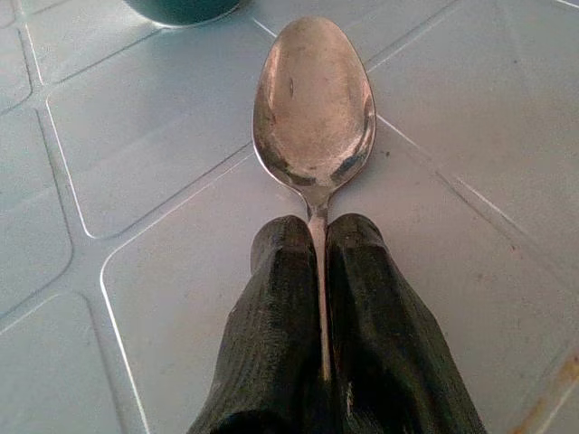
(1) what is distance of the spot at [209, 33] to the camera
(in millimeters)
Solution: 179
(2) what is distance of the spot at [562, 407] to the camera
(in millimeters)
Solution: 79
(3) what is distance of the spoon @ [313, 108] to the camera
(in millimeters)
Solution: 124
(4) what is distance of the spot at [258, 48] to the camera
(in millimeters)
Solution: 164
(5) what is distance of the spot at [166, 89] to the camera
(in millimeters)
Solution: 157
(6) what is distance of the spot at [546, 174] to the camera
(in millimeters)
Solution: 109
